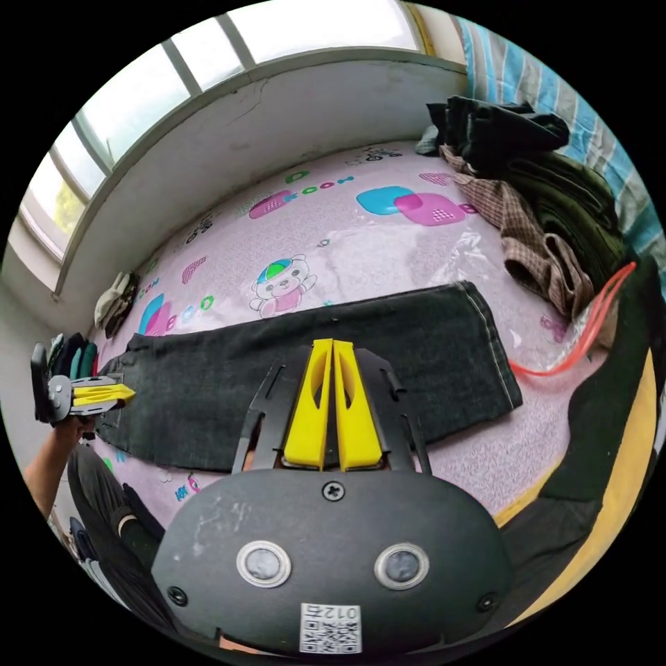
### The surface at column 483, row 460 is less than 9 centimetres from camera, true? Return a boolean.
False

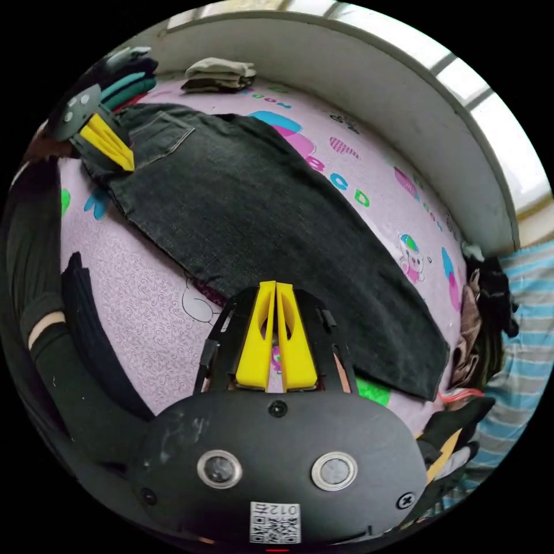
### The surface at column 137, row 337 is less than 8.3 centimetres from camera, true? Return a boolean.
False

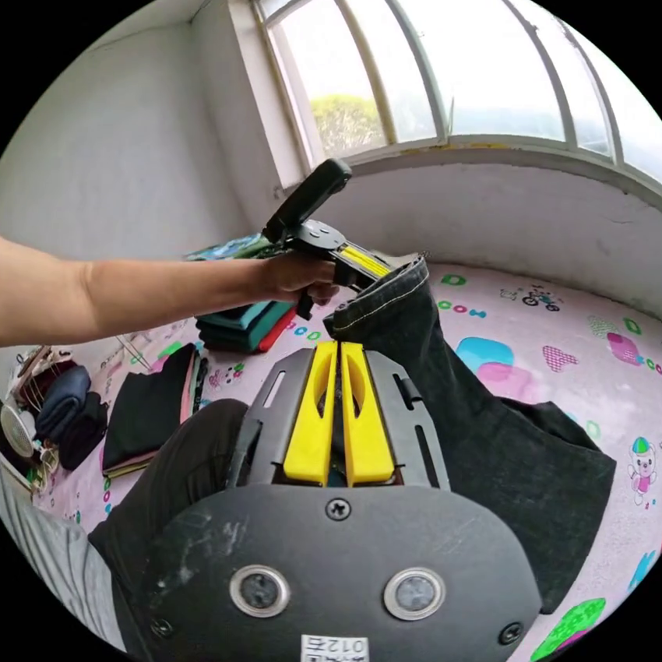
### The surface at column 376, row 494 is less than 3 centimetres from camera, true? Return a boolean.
False

